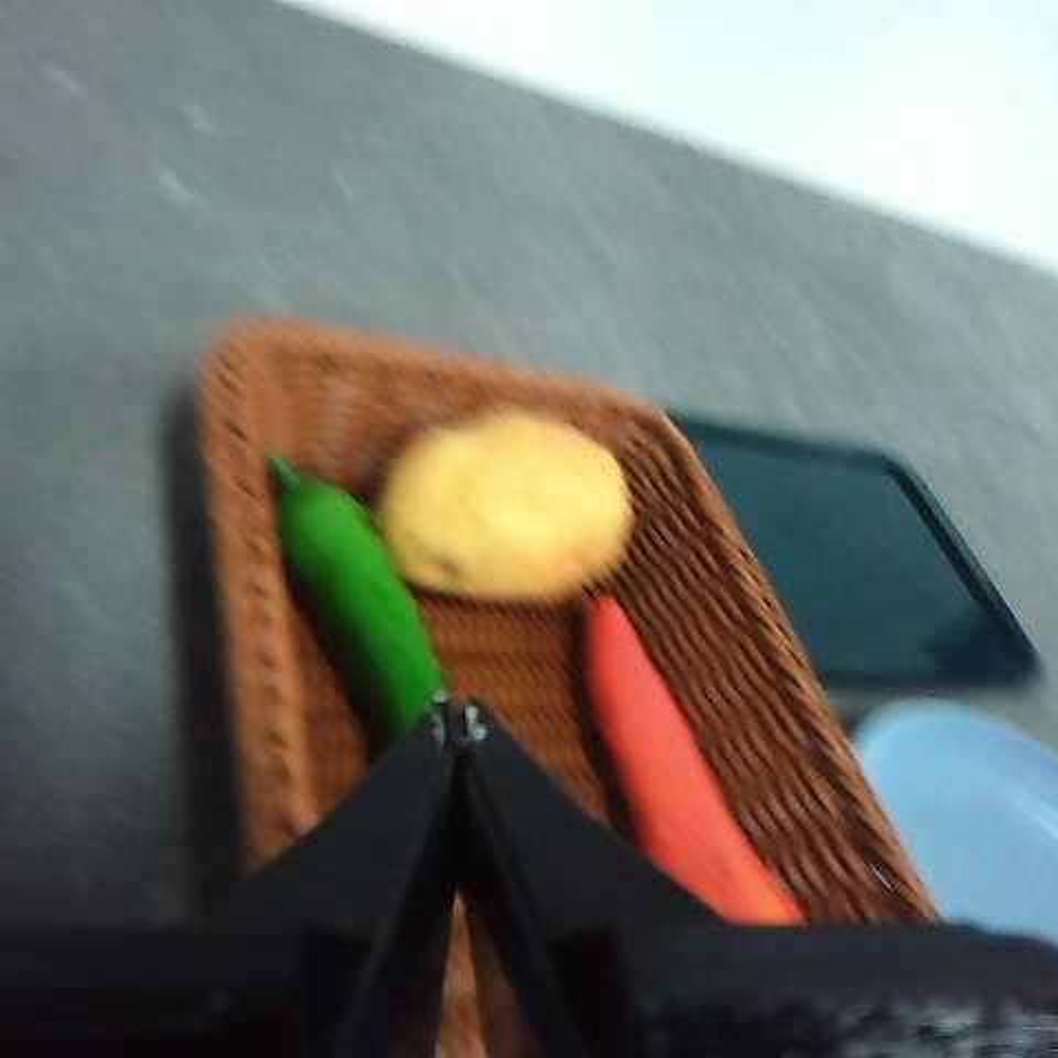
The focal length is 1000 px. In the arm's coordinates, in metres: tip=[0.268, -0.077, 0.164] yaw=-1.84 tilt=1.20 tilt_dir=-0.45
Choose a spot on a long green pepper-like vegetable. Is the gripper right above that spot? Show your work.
Long green pepper-like vegetable: pixel (358, 602)
Spot straight below the gripper: below the picture
Error right in the picture ~ 0.020 m
Error up in the picture ~ 0.125 m
Picture right, in the arm's axes = (cos(yaw), sin(yaw)) = (cos(-1.84), sin(-1.84)) = (-0.266, -0.964)
Picture up, in the arm's axes = (-sin(yaw), cos(yaw)) = (0.964, -0.266)
Move = error right * picture right + error up * picture up = 0.020 * (-0.266, -0.964) + 0.125 * (0.964, -0.266) = (0.115, -0.053) m
Goal = tip + move = (0.268, -0.077) + (0.115, -0.053) = (0.383, -0.130) m
Length of the move = sqrt(0.115**2 + (-0.053)**2) = 0.127 m
Lined up (within 0.02 m)? 0.127 >= 0.02, so no
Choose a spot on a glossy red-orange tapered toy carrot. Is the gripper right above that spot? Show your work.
Glossy red-orange tapered toy carrot: pixel (673, 774)
Spot straight below the gripper: below the picture
Error right in the picture ~ 0.127 m
Error up in the picture ~ 0.093 m
Picture right, in the arm's axes = (cos(yaw), sin(yaw)) = (cos(-1.84), sin(-1.84)) = (-0.266, -0.964)
Picture up, in the arm's axes = (-sin(yaw), cos(yaw)) = (0.964, -0.266)
Move = error right * picture right + error up * picture up = 0.127 * (-0.266, -0.964) + 0.093 * (0.964, -0.266) = (0.056, -0.147) m
Goal = tip + move = (0.268, -0.077) + (0.056, -0.147) = (0.324, -0.224) m
Length of the move = sqrt(0.056**2 + (-0.147)**2) = 0.157 m
Lined up (within 0.02 m)? 0.157 >= 0.02, so no
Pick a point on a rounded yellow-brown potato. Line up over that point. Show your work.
Rounded yellow-brown potato: pixel (501, 510)
Spot straight below the gripper: below the picture
Error right in the picture ~ 0.057 m
Error up in the picture ~ 0.157 m
Picture right, in the arm's axes = (cos(yaw), sin(yaw)) = (cos(-1.84), sin(-1.84)) = (-0.266, -0.964)
Picture up, in the arm's axes = (-sin(yaw), cos(yaw)) = (0.964, -0.266)
Move = error right * picture right + error up * picture up = 0.057 * (-0.266, -0.964) + 0.157 * (0.964, -0.266) = (0.136, -0.097) m
Goal = tip + move = (0.268, -0.077) + (0.136, -0.097) = (0.404, -0.174) m
Length of the move = sqrt(0.136**2 + (-0.097)**2) = 0.167 m
Lined up before the move (within 0.02 m)? 0.167 >= 0.02, so no
